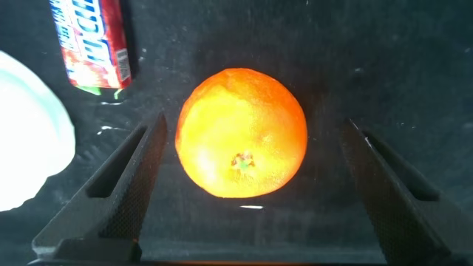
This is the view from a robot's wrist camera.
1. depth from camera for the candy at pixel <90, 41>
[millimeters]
121 mm
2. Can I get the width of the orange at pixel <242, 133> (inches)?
2.6 in
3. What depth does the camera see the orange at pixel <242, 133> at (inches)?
4.4 in
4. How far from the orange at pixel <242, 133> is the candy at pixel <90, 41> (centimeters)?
9.0 cm
